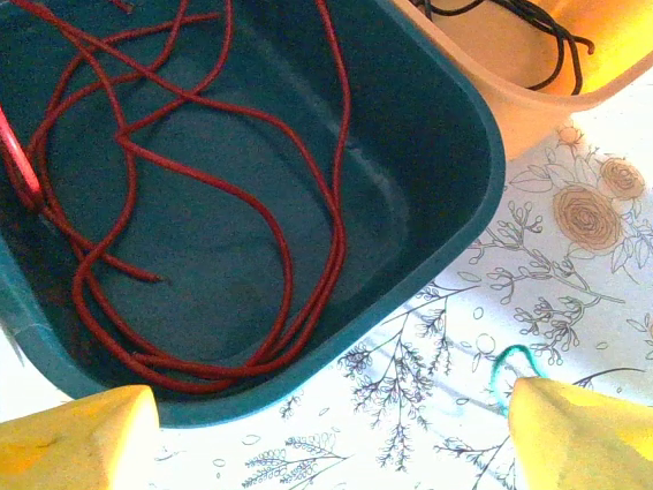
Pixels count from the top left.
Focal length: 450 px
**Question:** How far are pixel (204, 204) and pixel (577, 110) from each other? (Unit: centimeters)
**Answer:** 15.8

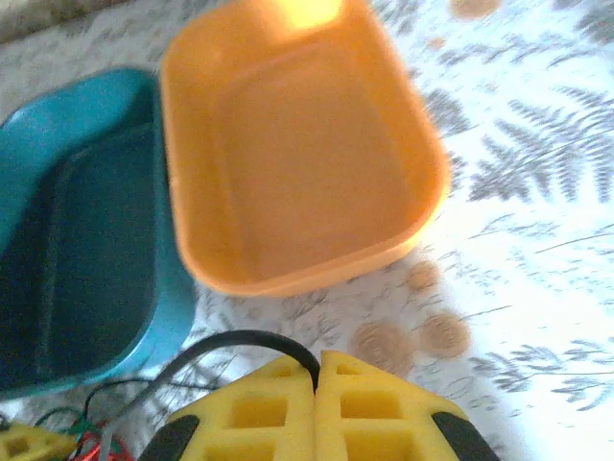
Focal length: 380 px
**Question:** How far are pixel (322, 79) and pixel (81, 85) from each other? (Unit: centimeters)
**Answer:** 20.4

